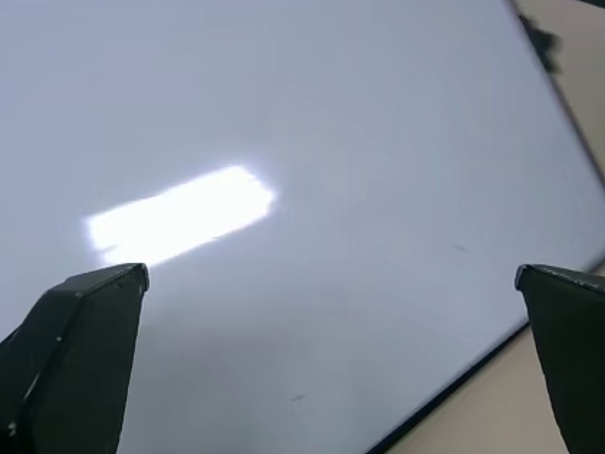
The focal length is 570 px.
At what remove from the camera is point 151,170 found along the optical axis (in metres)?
0.17

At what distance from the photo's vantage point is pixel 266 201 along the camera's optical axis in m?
0.19

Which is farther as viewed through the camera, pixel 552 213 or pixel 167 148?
pixel 552 213

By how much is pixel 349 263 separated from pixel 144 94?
0.09 meters

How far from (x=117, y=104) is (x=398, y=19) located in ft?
0.45

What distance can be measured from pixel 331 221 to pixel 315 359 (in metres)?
0.05

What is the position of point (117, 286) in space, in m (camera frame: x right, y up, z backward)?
(-0.029, -0.009, -0.087)

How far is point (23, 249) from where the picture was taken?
14.8 centimetres

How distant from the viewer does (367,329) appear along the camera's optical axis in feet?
0.65

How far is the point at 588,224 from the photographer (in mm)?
292

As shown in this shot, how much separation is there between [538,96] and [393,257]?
140 mm

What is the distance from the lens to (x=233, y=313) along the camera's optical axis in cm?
17.3

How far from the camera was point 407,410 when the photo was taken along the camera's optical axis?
0.653 feet

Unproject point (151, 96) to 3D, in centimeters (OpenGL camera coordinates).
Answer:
(-4.8, 4.1, -18.0)

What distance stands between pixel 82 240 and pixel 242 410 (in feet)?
0.22

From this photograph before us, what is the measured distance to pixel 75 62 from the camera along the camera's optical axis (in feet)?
0.56

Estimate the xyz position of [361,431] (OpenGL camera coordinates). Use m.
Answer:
(0.019, -0.068, -0.187)

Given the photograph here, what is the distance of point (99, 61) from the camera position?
0.17 metres

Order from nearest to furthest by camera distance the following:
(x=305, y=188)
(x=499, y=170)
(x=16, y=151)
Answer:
(x=16, y=151) → (x=305, y=188) → (x=499, y=170)

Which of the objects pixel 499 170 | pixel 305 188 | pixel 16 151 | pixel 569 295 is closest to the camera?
pixel 569 295

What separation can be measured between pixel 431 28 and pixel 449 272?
0.12 metres

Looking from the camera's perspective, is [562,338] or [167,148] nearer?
[562,338]

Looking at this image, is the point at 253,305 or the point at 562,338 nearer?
the point at 562,338
